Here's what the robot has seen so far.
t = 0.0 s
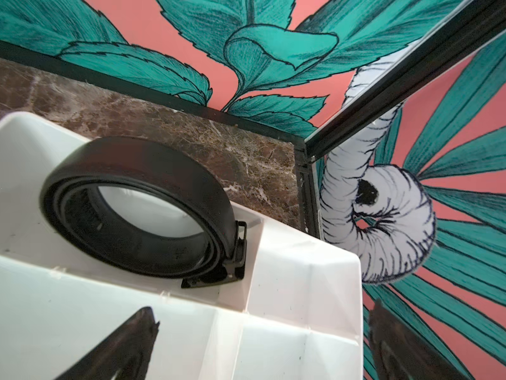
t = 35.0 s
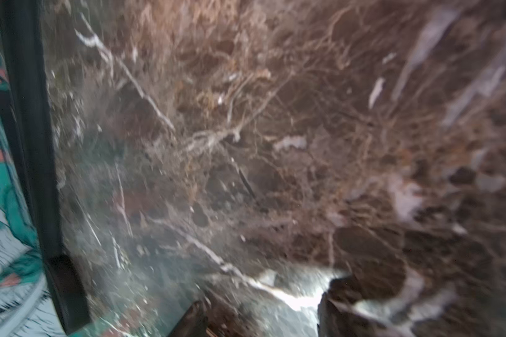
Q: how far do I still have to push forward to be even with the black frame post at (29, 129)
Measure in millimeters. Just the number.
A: 244
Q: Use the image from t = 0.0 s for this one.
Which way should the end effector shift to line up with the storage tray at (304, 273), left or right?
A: right
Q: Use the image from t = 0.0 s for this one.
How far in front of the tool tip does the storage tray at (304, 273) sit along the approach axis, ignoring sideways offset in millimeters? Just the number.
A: 134
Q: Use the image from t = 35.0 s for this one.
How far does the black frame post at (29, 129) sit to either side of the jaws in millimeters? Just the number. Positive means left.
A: 339
